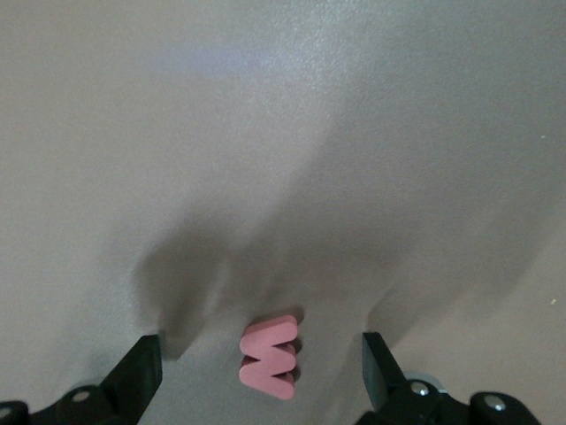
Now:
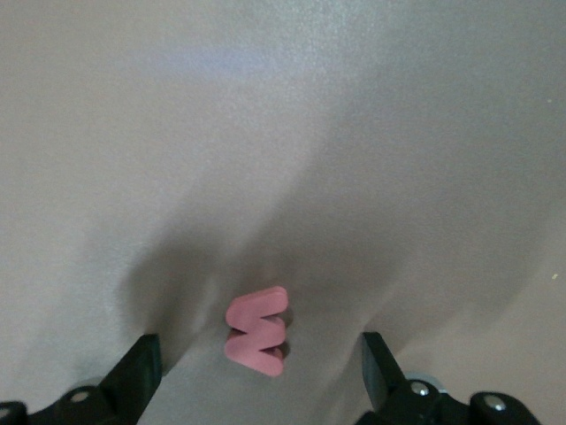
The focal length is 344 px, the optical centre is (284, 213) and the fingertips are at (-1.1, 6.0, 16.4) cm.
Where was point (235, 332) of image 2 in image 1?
[249, 359]
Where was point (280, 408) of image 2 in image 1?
out of view
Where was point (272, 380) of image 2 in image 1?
[284, 402]
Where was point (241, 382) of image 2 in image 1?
[255, 405]
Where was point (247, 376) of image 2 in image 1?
[260, 399]
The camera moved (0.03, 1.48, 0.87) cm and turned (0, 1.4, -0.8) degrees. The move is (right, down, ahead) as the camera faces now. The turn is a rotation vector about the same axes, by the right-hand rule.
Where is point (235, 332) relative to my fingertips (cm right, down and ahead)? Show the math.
In image 1: (249, 359)
Lens distortion: small
Without the rotation = (249, 359) rotated by (0, -1.4, 0.8) degrees = (238, 359)
Shift in y = 359 - 332 = 27 px
Pixels from centre = 359 - 213 = 146 px
Depth = (focal length * move down - pixels from centre * move ahead) / shift = (344 * 1.48 - 146 * 0.87) / 27 = (509.12 - 127.02) / 27 = 382.1 / 27 = 14.2 cm
Right of the camera = (x - centre x) * depth / focal length = (235 - 284) * 14.2 / 344 = -2.0 cm
Down from the camera = (y - centre y) * depth / focal length = (332 - 213) * 14.2 / 344 = 4.9 cm
From the fingertips = (right, down, depth) - fingertips = (-2.0, 4.9, 14.2) - (-1.1, 6.0, 16.4) = (-0.9, -1.1, -2.2) cm
Between the fingers? maybe
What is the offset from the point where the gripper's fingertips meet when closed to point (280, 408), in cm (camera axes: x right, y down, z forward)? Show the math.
In image 1: out of view, so can't triangulate
Depth: about 15.1 cm
Right of the camera = (x - centre x) * depth / focal length = (280 - 284) * 15.1 / 344 = -0.2 cm
Down from the camera = (y - centre y) * depth / focal length = (408 - 213) * 15.1 / 344 = 8.6 cm
From the fingertips = (right, down, depth) - fingertips = (-0.2, 8.6, 15.1) - (-1.1, 6.0, 16.4) = (0.9, 2.6, -1.3) cm
Between the fingers? no
